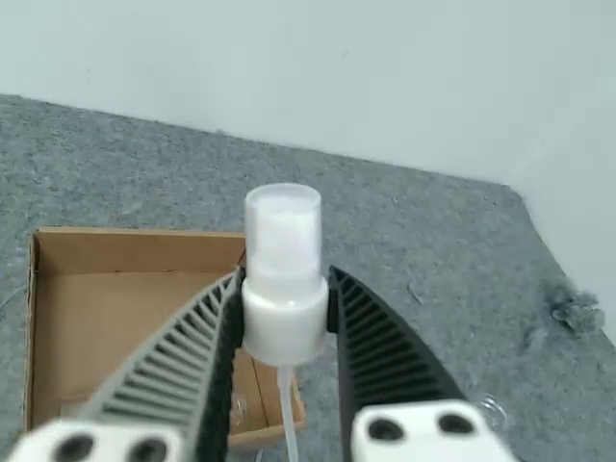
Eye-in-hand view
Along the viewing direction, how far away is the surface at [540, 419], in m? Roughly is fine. It's about 0.50 meters away.
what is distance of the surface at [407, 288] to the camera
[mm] 544 millimeters.
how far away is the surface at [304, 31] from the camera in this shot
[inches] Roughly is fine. Close to 20 inches.
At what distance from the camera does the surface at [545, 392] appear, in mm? About 537 millimeters from the camera.
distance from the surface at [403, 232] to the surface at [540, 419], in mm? Estimated: 280 millimeters.
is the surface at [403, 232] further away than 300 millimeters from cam Yes
